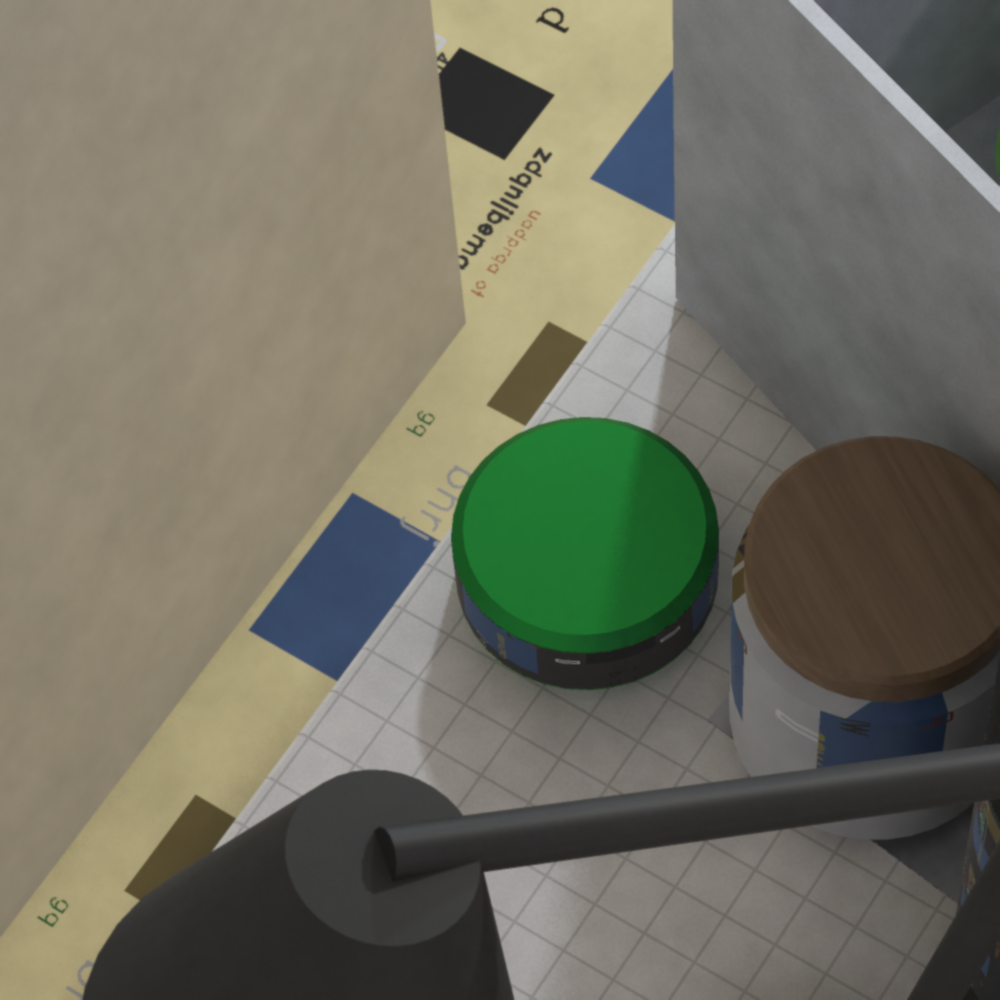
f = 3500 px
which one is more distant the surface at (646, 205) or the jar located at (867, 615) -> The surface at (646, 205)
which one is more distant the surface at (738, 332) or the surface at (524, 123) -> The surface at (524, 123)
which one is more distant the surface at (301, 2) or the can located at (586, 553) -> The surface at (301, 2)
which one is more distant the surface at (871, 36) or the surface at (638, 248) -> The surface at (638, 248)
How much is the distance from the can located at (586, 553) to the jar located at (867, 615)? -> 13 cm
How far off is the surface at (862, 953) from the surface at (301, 2)? -> 64 cm
What's the camera depth reading for the surface at (862, 953)? -> 107 cm
How much distance lies between the surface at (638, 248) and the surface at (524, 123), point to point? -> 11 cm
